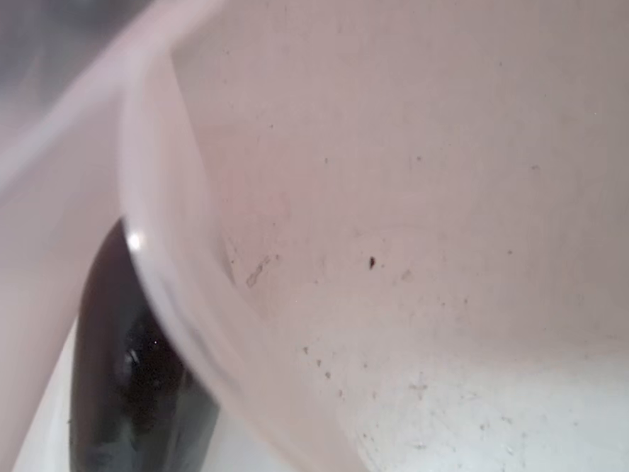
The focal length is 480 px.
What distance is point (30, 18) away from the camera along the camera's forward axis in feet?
0.59

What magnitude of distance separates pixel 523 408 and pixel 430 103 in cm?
9.2

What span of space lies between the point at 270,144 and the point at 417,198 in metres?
0.06

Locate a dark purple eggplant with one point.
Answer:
(131, 427)

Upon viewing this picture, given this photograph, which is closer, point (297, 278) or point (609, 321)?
point (609, 321)

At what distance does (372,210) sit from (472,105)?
1.56 inches

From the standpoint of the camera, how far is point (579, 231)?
155mm

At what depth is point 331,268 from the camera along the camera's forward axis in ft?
0.58

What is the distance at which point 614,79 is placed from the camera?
0.15m

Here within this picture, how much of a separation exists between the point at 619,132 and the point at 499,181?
0.094ft

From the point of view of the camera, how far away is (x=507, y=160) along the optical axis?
0.16 m

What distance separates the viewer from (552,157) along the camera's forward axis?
0.518ft

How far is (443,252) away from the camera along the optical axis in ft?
0.54

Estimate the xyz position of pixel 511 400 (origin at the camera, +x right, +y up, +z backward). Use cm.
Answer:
(5.7, -4.7, -15.8)

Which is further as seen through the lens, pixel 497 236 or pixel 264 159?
pixel 264 159

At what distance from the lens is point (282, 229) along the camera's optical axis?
182mm

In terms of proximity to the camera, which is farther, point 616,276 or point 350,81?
point 350,81

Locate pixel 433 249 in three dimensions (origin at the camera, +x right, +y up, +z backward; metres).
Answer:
(0.035, -0.005, -0.166)
